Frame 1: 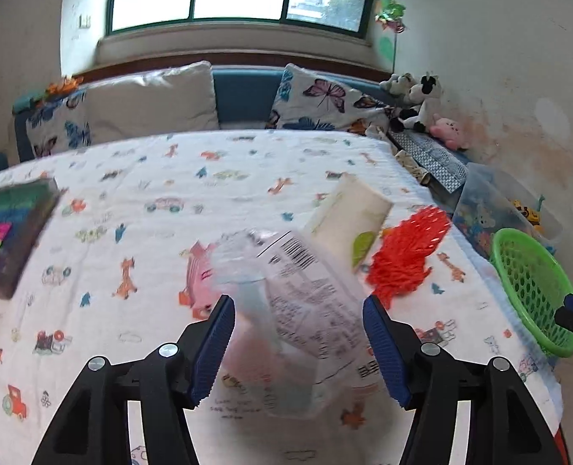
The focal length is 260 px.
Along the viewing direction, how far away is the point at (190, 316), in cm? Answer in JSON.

{"answer_cm": 20.3}

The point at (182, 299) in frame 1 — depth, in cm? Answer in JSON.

{"answer_cm": 21.5}

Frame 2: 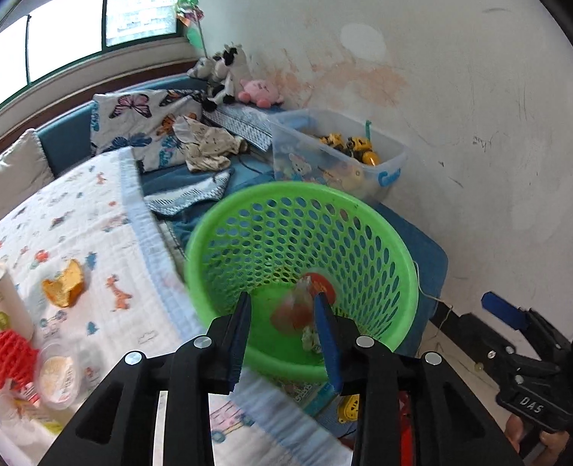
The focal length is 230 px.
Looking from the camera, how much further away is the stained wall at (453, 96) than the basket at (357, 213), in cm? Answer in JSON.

{"answer_cm": 15.5}

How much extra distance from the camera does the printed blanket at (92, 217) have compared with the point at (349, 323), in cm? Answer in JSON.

{"answer_cm": 17.4}

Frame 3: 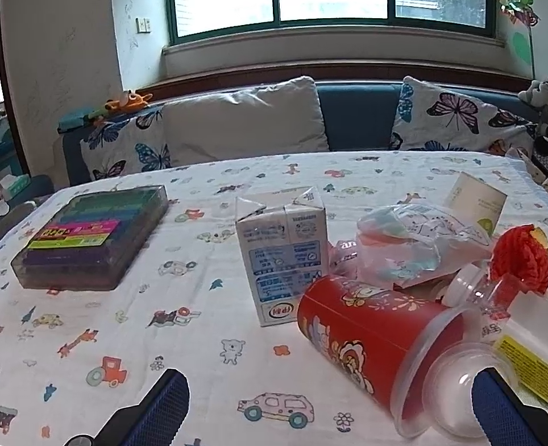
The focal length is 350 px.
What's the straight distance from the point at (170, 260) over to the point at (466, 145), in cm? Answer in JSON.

{"answer_cm": 115.0}

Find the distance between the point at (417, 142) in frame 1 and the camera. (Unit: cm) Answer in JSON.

{"answer_cm": 110.3}

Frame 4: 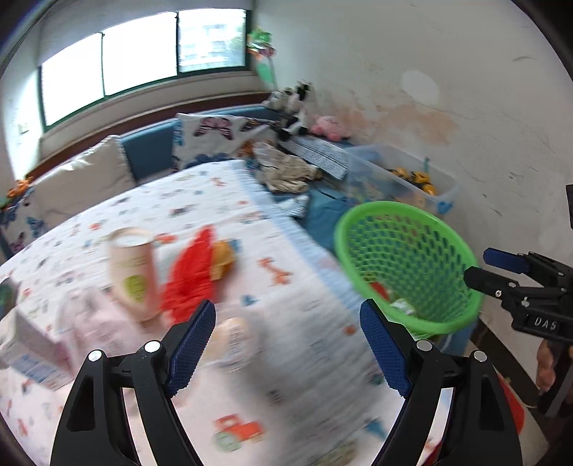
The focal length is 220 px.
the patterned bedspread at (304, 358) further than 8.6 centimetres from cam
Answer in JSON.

{"answer": true}

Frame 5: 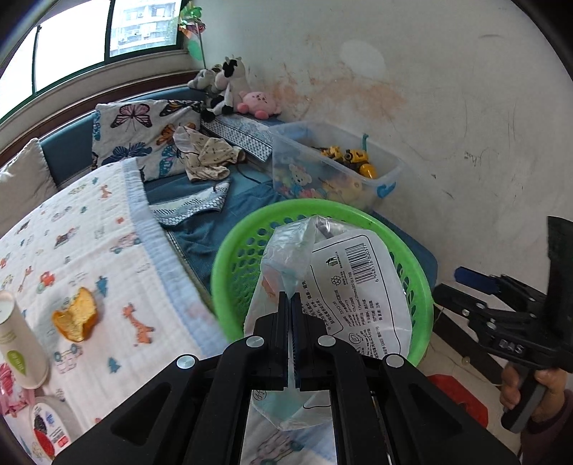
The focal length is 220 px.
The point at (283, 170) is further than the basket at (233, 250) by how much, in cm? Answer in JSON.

{"answer_cm": 52.6}

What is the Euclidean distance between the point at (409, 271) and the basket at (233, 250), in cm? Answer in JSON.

{"answer_cm": 23.8}

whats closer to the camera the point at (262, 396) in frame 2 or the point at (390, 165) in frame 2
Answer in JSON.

{"answer": "point at (262, 396) in frame 2"}

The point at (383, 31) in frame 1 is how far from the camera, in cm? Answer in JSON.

{"answer_cm": 115.7}

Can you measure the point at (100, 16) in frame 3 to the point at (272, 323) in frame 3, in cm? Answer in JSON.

{"answer_cm": 172.6}

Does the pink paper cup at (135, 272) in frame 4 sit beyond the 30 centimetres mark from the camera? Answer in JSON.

{"answer": false}

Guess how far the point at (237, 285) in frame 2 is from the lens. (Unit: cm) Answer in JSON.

{"answer_cm": 38.9}

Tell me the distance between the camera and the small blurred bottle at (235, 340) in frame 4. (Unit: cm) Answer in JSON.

{"answer_cm": 20.3}

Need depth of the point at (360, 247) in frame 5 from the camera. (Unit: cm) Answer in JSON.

{"answer_cm": 13.3}

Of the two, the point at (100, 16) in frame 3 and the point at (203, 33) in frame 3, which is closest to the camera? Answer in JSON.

{"answer": "point at (100, 16) in frame 3"}

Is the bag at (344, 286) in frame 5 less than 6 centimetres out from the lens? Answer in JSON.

{"answer": false}

